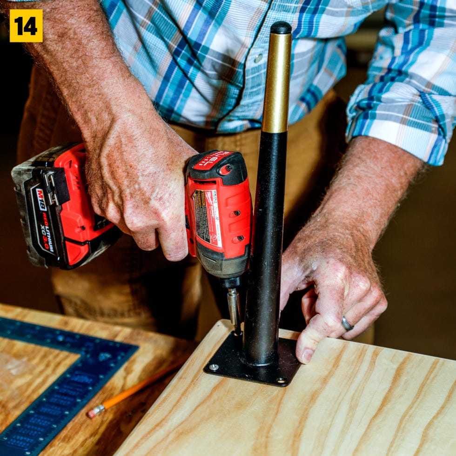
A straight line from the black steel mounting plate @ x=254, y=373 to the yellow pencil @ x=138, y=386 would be 8 inches long.
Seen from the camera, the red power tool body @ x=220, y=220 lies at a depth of 31 inches.
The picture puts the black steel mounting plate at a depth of 32 inches.
